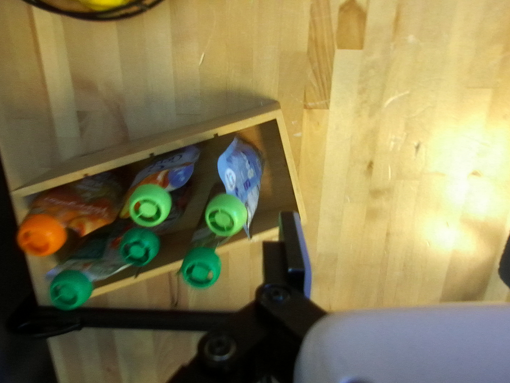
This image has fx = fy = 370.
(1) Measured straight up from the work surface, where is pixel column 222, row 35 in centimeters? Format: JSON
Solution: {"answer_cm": 0.0}
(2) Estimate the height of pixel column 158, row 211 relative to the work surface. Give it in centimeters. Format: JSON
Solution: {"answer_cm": 15.3}
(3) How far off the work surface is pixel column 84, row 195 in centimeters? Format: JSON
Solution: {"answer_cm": 9.0}
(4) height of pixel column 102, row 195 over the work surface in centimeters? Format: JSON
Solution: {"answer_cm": 8.8}
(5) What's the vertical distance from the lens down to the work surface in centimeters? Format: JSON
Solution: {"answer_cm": 41.6}
